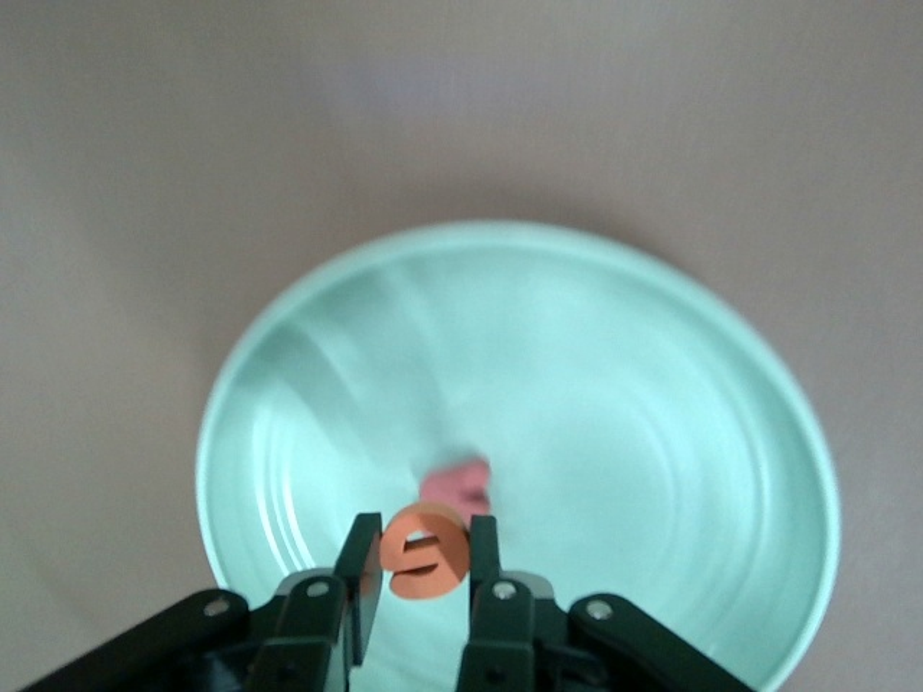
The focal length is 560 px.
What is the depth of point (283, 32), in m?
0.164
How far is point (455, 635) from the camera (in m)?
0.212
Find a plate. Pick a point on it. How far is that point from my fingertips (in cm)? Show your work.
Where the fingertips would meet: pixel (428, 551), depth ≈ 16.4 cm
Plate: pixel (649, 436), depth ≈ 17.7 cm
Forward = object depth − fingertip depth = 17.7 − 16.4 = 1.3 cm
Right of the fingertips ≈ 6.9 cm
Down from the fingertips ≈ -3.2 cm
Distance = √(forward² + right² + down²) = √(1.3² + 6.9² + (-3.2)²) = 7.7 cm
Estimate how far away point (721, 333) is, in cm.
15.2
